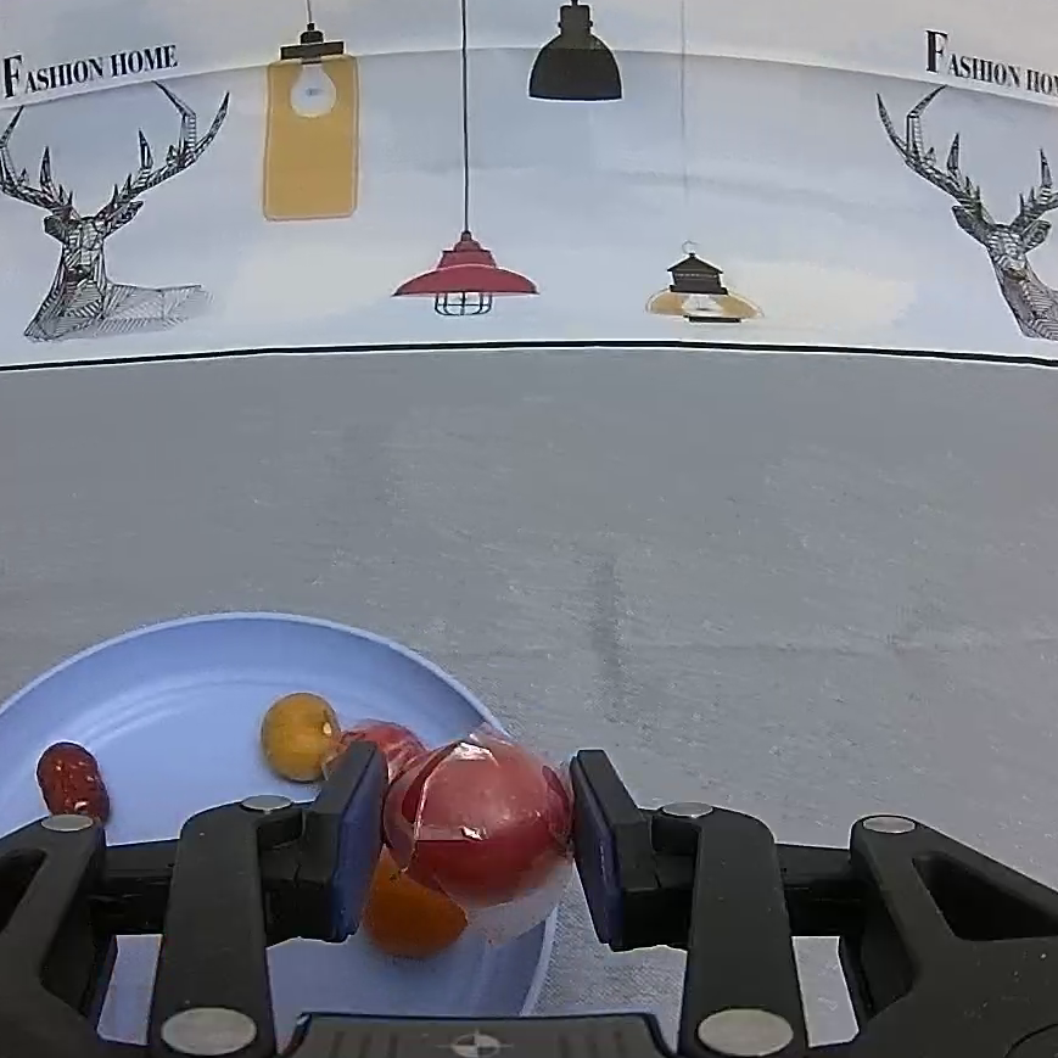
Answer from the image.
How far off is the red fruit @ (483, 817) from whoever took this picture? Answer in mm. 129 mm
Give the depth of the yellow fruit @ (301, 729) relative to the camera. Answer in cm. 27.8 cm
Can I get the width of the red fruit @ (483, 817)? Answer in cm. 2.7 cm
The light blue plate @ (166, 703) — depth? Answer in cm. 30.4 cm
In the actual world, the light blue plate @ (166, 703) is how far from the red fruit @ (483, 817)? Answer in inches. 8.1 in
